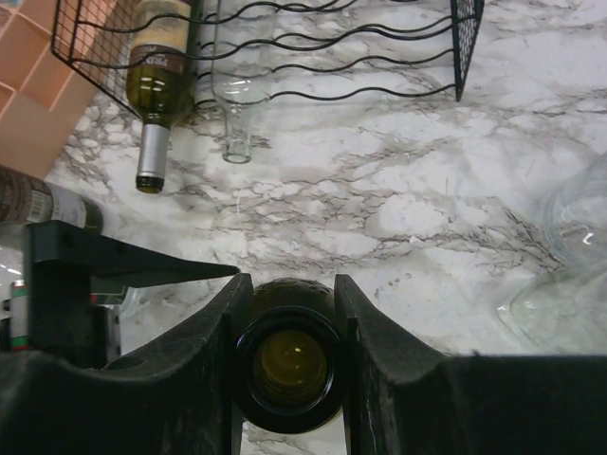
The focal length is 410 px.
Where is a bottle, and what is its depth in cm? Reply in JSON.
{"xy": [159, 85], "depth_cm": 42.8}
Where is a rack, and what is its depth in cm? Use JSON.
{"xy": [92, 30], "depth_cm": 49.9}
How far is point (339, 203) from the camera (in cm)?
44.1
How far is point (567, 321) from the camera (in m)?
0.379
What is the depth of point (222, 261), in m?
0.452
